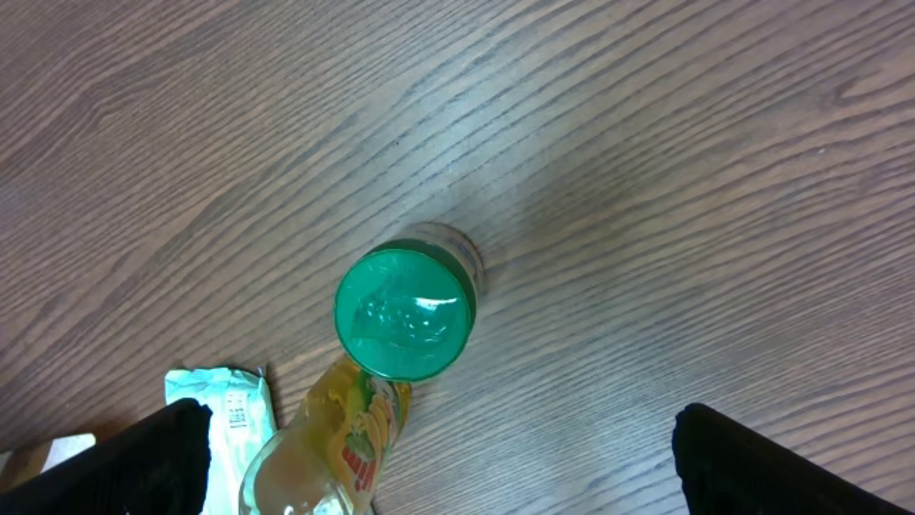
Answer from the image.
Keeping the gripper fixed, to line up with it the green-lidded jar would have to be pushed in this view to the right.
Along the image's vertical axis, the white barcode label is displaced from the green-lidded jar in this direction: down.
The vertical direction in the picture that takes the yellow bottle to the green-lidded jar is up.
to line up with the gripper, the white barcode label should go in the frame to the right.
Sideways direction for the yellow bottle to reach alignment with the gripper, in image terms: right.
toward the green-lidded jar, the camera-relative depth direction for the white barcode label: closer
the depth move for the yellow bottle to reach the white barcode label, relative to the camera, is farther
